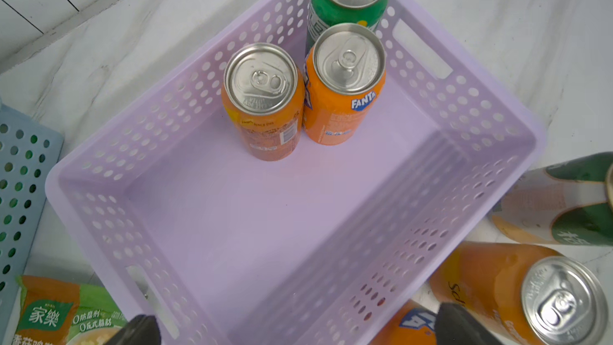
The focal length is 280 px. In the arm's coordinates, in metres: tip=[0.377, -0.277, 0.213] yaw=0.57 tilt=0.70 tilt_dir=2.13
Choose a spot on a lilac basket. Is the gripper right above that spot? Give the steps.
Lilac basket: at (282, 255)
Going straight down, the gripper lands at: (279, 264)
Offset right in the picture ≈ 0.003 m
Offset up in the picture ≈ 0.009 m
Picture right, in the arm's axes = (cos(yaw), sin(yaw)) = (cos(0.57), sin(0.57)) = (0.842, 0.540)
Picture up, in the arm's axes = (-sin(yaw), cos(yaw)) = (-0.540, 0.842)
Move = offset right × picture right + offset up × picture up = 0.003 × (0.842, 0.540) + 0.009 × (-0.540, 0.842) = (-0.002, 0.009) m
Goal = tip + move = (0.377, -0.277) + (-0.002, 0.009) = (0.375, -0.268) m
Length of the move = √((-0.002)² + 0.009²) = 0.009 m
Lined up (within 0.02 m)? 0.009 < 0.02, so yes
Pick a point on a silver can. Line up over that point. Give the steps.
Silver can: at (563, 300)
Going straight down, the gripper lands at: (279, 264)
Offset right in the picture ≈ 0.178 m
Offset up in the picture ≈ -0.011 m
Picture right, in the arm's axes = (cos(yaw), sin(yaw)) = (cos(0.57), sin(0.57)) = (0.842, 0.540)
Picture up, in the arm's axes = (-sin(yaw), cos(yaw)) = (-0.540, 0.842)
Move = offset right × picture right + offset up × picture up = 0.178 × (0.842, 0.540) + (-0.011) × (-0.540, 0.842) = (0.156, 0.087) m
Goal = tip + move = (0.377, -0.277) + (0.156, 0.087) = (0.533, -0.190) m
Length of the move = √(0.156² + 0.087²) = 0.179 m
Already lined up (within 0.02 m)? 0.179 ≥ 0.02, so no
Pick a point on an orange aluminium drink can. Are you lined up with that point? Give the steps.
Orange aluminium drink can: at (263, 95)
Going straight down, the gripper lands at: (279, 264)
Offset right in the picture ≈ -0.012 m
Offset up in the picture ≈ 0.119 m
Picture right, in the arm's axes = (cos(yaw), sin(yaw)) = (cos(0.57), sin(0.57)) = (0.842, 0.540)
Picture up, in the arm's axes = (-sin(yaw), cos(yaw)) = (-0.540, 0.842)
Move = offset right × picture right + offset up × picture up = -0.012 × (0.842, 0.540) + 0.119 × (-0.540, 0.842) = (-0.074, 0.094) m
Goal = tip + move = (0.377, -0.277) + (-0.074, 0.094) = (0.303, -0.183) m
Length of the move = √((-0.074)² + 0.094²) = 0.120 m
Lined up (within 0.02 m)? 0.120 ≥ 0.02, so no
